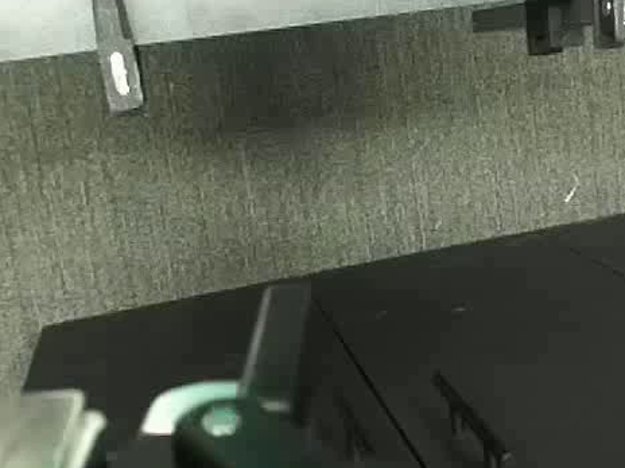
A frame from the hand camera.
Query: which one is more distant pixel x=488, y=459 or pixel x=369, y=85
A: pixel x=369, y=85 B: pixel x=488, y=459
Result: A
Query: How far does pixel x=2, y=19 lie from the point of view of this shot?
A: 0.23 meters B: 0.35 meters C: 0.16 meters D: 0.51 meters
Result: D
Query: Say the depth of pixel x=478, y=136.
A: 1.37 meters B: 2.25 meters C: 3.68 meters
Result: A
